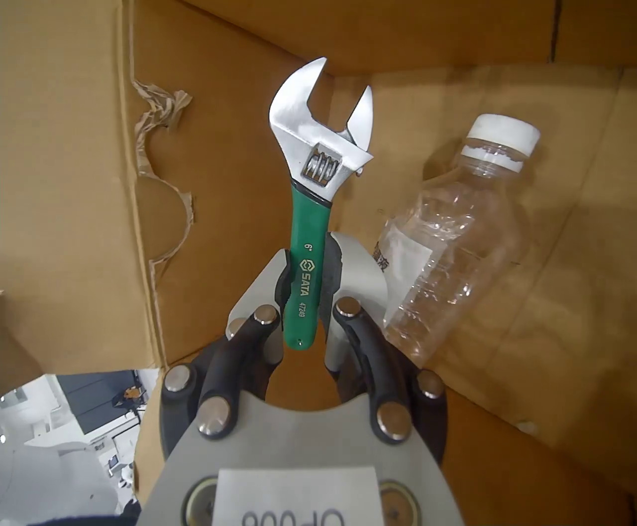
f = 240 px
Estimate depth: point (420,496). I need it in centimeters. 4.5cm
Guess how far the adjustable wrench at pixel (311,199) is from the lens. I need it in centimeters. 10.1cm
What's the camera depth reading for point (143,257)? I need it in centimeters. 13.8cm
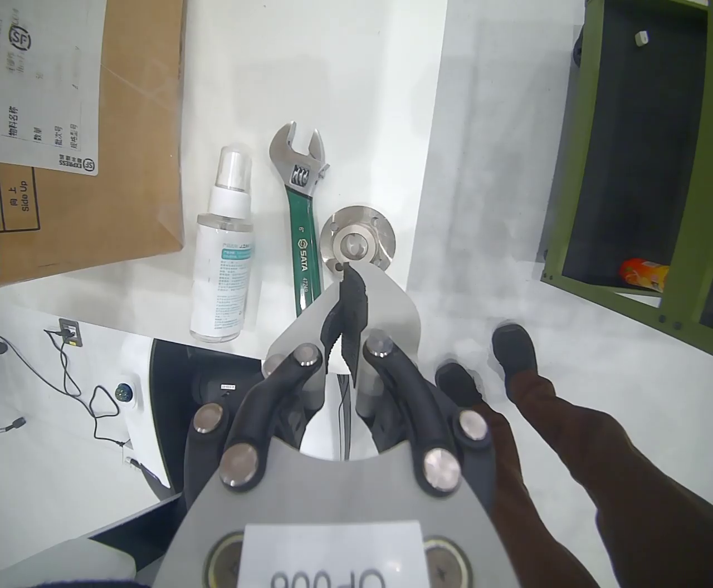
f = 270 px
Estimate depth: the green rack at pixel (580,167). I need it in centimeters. 55.6cm
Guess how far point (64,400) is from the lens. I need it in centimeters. 119.5cm
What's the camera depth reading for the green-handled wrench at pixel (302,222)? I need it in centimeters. 19.9cm
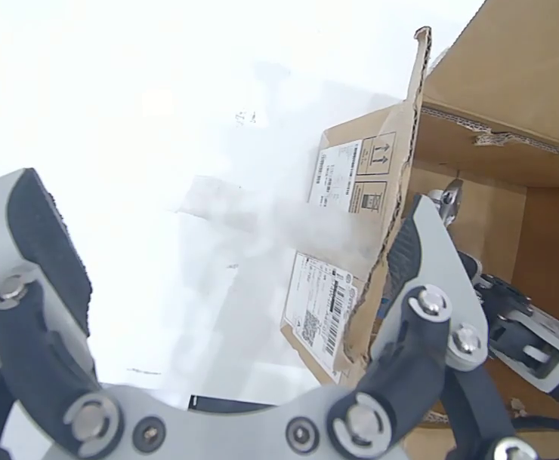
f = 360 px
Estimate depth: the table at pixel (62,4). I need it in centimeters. 31.5cm
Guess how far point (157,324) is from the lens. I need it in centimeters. 39.3cm
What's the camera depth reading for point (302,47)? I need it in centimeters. 39.6cm
